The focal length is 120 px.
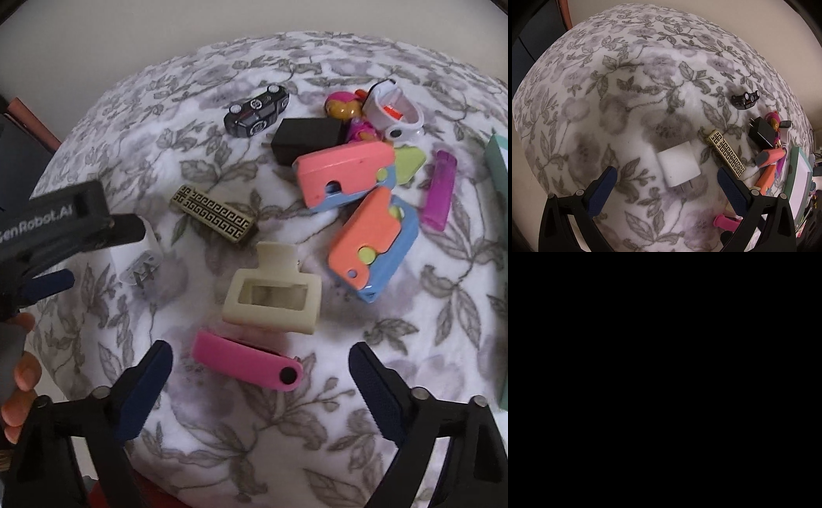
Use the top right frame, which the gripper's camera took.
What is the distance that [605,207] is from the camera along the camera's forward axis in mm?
123

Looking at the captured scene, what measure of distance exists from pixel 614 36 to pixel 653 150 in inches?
11.25

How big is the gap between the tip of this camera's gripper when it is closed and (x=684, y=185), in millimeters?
44

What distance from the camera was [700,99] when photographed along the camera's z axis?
0.18 metres

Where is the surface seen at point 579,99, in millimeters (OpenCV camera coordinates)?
(-145, -55, 153)

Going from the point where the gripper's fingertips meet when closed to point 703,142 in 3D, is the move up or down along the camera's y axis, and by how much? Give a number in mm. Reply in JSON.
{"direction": "up", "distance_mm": 21}

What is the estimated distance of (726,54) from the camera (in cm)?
22.6

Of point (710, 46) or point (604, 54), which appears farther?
point (710, 46)

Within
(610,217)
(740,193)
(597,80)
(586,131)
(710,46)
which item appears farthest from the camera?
(710,46)

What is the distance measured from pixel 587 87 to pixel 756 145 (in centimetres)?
31.9

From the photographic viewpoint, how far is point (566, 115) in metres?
0.14

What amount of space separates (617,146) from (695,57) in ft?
0.69

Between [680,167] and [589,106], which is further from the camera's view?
[589,106]

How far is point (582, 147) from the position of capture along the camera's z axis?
0.453 ft

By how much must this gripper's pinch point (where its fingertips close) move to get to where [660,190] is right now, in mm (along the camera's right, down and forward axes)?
(-7, 39, 9)

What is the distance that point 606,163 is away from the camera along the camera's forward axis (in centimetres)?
13.9

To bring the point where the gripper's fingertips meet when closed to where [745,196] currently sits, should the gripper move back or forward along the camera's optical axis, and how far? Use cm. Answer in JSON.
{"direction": "back", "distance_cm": 7.2}

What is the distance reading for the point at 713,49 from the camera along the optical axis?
0.22m

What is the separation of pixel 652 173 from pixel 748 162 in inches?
6.32

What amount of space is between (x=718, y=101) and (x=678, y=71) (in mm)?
86

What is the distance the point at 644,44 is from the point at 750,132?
27.0cm

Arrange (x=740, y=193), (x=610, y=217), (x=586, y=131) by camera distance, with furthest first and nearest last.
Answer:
1. (x=586, y=131)
2. (x=610, y=217)
3. (x=740, y=193)

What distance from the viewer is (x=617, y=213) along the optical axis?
124 millimetres

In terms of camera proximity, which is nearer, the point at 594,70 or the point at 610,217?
the point at 610,217

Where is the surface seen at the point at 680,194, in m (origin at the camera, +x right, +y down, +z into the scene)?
(0.018, 0.080, 0.141)

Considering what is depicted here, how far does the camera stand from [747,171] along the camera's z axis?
161 millimetres

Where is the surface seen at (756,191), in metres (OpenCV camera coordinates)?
(0.065, 0.042, 0.061)
